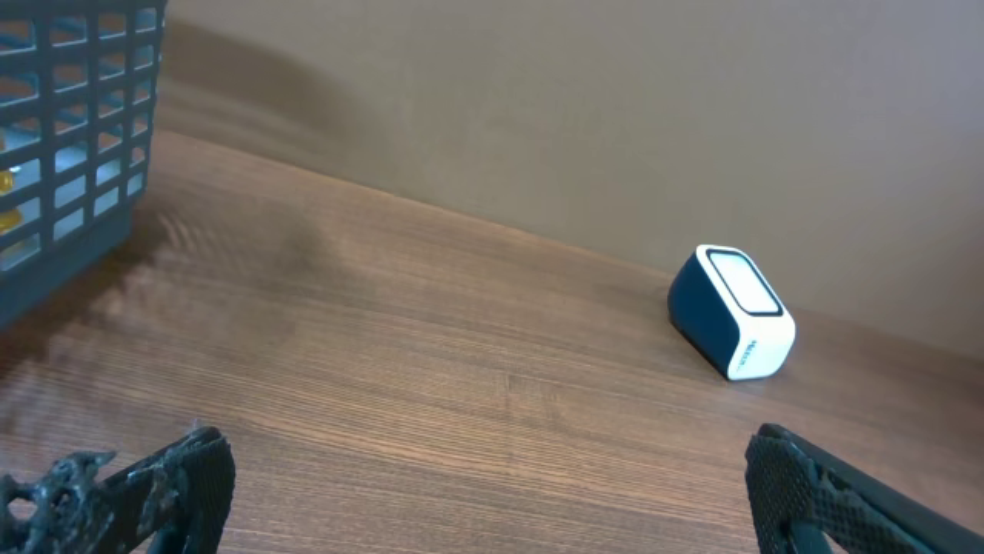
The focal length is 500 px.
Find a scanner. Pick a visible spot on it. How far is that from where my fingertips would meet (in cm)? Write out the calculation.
Where the fingertips would meet: at (487, 455), depth ≈ 9.5 cm
Scanner: at (734, 311), depth ≈ 47.1 cm
Ahead = object depth − fingertip depth = 47.1 − 9.5 = 37.6 cm
Right of the fingertips ≈ 23.0 cm
Down from the fingertips ≈ -0.2 cm
Straight-line distance = √(ahead² + right² + down²) = √(37.6² + 23.0² + (-0.2)²) = 44.1 cm
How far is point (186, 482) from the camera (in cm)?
7.9
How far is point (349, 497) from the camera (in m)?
0.266
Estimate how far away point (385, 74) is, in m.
0.551
